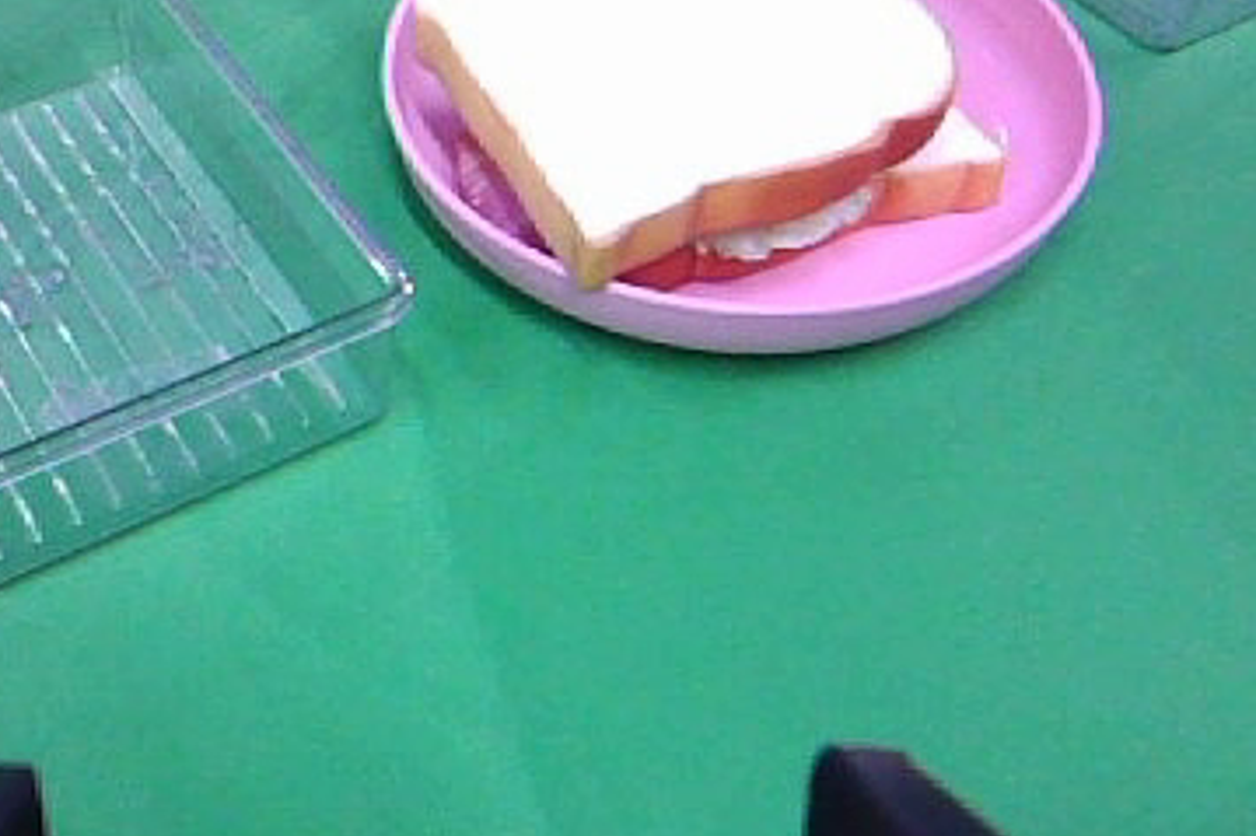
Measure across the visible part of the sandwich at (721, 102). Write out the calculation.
Actual size ≈ 13.7 cm
Opposite edges: (488, 155), (952, 50)
Size in pixels = √((952 − 488)² + (155 − 50)²) = 476 px
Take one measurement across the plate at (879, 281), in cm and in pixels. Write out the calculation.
Actual size ≈ 20.7 cm
Opposite edges: (386, 106), (1100, 106)
Size in pixels = 1100 − 386 = 714 px
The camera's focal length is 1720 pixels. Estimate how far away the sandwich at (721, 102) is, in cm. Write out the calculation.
Depth = focal length × actual size ÷ size in pixels = 1720 × 13.7 ÷ 476 = 49.5 cm
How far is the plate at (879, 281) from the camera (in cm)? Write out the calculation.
Depth = focal length × actual size ÷ size in pixels = 1720 × 20.7 ÷ 714 = 49.9 cm
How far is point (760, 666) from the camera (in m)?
0.415
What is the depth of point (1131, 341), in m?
0.484
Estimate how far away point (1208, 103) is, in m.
0.551
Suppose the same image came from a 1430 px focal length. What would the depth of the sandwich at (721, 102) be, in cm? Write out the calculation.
Depth = focal length × actual size ÷ size in pixels = 1430 × 13.7 ÷ 476 = 41.2 cm
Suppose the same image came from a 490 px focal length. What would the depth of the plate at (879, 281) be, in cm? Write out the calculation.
Depth = focal length × actual size ÷ size in pixels = 490 × 20.7 ÷ 714 = 14.2 cm
